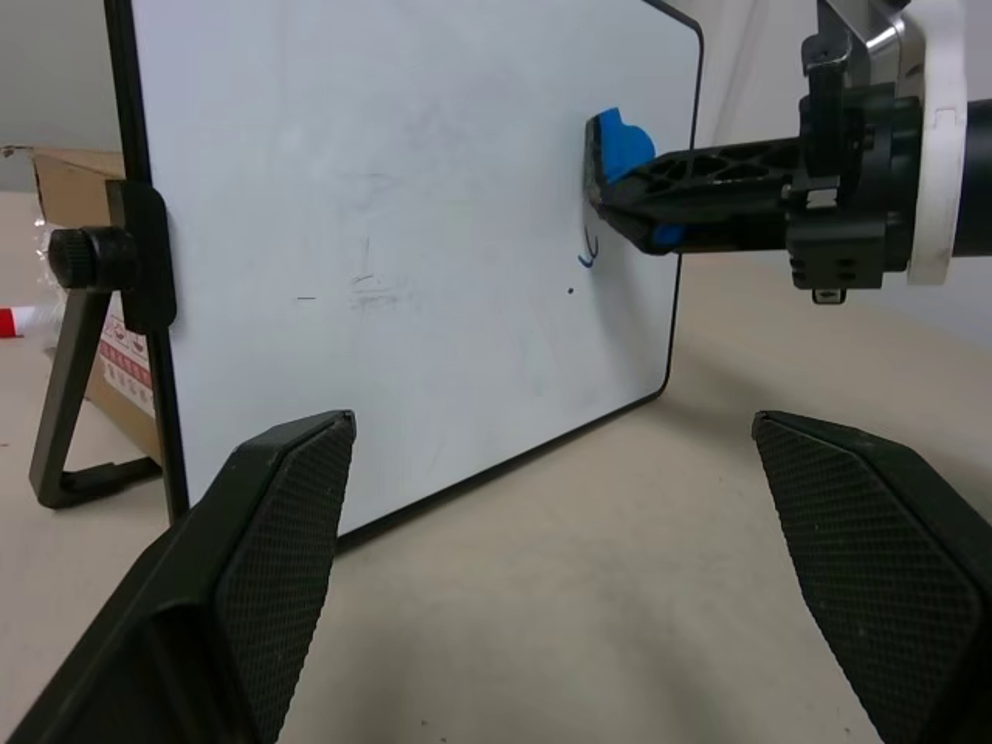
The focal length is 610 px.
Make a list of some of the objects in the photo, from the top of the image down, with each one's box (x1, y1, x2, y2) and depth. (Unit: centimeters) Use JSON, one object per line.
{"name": "whiteboard", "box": [132, 0, 701, 532], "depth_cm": 18.0}
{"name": "brown cardboard box", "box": [33, 149, 160, 462], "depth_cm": 20.1}
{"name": "red and white marker", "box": [0, 305, 45, 338], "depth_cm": 32.8}

